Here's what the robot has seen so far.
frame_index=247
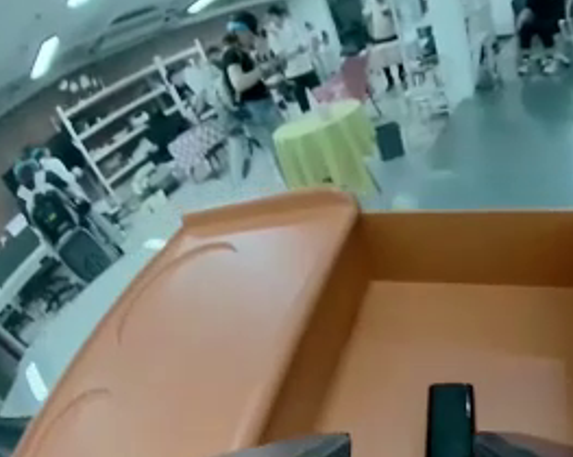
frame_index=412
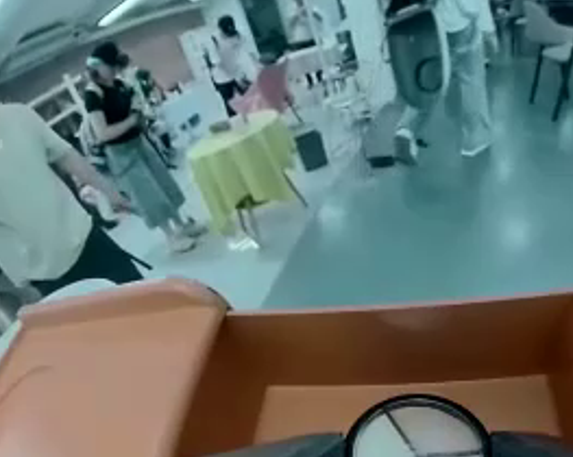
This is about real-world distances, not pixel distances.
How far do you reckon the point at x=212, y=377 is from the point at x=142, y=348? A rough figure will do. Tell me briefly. Straight line: 0.03 m.
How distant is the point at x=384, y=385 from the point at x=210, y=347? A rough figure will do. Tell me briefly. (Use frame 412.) approx 0.08 m
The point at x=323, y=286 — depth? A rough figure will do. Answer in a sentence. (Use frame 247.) I'd estimate 0.15 m.
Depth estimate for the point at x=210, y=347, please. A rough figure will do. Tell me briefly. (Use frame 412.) Depth: 0.11 m.
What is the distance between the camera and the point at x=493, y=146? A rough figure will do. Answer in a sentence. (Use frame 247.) The depth is 1.99 m.
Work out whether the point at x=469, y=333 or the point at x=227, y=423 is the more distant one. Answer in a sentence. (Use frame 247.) The point at x=469, y=333 is deeper.
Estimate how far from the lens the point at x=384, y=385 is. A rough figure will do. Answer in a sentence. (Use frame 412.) The depth is 0.13 m.
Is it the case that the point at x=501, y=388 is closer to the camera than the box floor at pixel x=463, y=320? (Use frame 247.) yes
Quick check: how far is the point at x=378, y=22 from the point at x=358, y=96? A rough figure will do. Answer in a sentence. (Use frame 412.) The distance is about 0.69 m.
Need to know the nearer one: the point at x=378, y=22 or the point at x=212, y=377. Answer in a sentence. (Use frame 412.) That would be the point at x=212, y=377.
